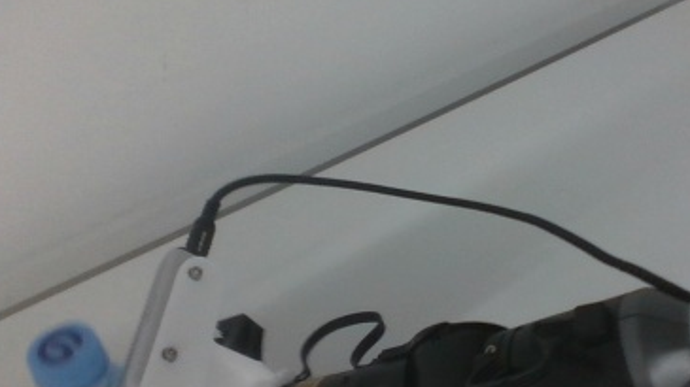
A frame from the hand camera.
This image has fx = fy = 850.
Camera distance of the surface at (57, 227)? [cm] 69.0
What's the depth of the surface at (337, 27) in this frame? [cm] 72.4
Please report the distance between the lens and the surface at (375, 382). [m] 0.383
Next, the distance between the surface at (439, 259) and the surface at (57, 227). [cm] 29.7
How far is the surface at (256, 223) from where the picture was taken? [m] 0.717
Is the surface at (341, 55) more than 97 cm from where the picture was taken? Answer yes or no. no
